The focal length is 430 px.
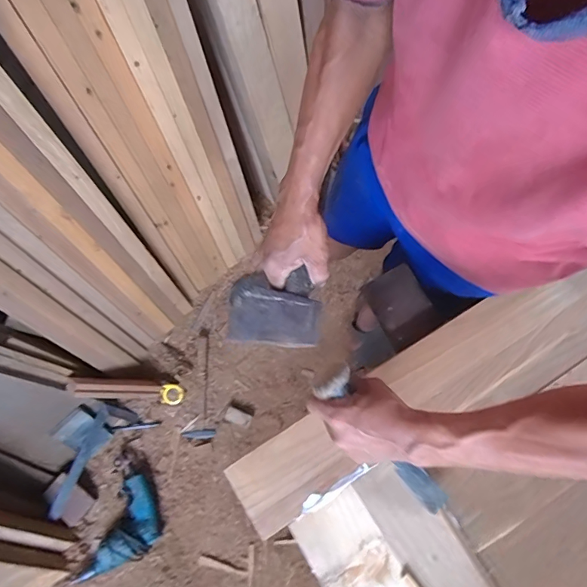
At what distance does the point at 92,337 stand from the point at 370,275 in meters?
0.80

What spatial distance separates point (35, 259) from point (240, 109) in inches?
24.05

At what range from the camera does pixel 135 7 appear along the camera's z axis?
726 millimetres

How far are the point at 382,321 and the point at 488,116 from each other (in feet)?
1.40

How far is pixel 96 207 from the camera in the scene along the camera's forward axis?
0.87 meters

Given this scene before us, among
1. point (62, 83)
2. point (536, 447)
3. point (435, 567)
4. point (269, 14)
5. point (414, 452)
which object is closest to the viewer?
point (536, 447)

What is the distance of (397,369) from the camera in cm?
61.5

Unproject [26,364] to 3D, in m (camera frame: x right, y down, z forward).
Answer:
(-0.627, 0.168, 1.021)

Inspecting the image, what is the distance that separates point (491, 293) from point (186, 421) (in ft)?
2.90

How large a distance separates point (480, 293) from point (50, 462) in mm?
1072

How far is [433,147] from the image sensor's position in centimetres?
37.0

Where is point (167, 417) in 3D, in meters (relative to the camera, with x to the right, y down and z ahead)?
(-0.346, 0.342, 1.195)

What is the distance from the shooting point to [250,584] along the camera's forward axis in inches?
43.21

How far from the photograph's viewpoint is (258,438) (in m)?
1.23

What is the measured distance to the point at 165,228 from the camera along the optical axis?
1062 mm

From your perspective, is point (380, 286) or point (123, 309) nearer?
point (380, 286)

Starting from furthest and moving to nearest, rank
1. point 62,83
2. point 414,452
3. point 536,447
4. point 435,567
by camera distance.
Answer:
1. point 62,83
2. point 435,567
3. point 414,452
4. point 536,447

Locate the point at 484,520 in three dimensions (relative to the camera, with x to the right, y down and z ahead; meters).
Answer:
(0.257, 0.306, 0.584)

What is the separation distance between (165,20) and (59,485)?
1070mm

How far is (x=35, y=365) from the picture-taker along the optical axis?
3.392ft

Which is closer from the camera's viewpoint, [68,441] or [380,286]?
[380,286]

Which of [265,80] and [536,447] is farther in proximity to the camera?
[265,80]

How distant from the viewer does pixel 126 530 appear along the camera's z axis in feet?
3.40
